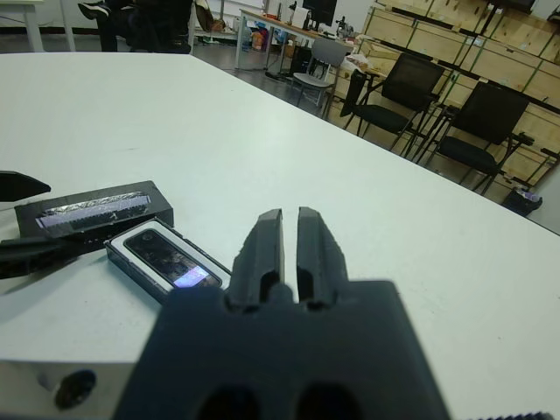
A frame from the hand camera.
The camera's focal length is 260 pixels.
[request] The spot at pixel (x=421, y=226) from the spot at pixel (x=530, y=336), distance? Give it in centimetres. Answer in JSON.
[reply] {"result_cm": 18.2}
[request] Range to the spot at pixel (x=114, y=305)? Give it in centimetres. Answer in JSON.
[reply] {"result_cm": 19.7}
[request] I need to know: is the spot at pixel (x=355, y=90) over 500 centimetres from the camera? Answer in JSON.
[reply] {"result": false}
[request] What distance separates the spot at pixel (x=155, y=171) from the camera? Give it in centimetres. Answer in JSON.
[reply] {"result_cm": 33.8}
